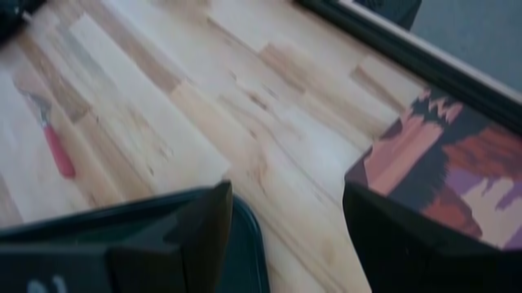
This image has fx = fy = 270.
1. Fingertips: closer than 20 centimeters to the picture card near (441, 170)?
Nope
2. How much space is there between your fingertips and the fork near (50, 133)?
Roughly 44.9 centimeters
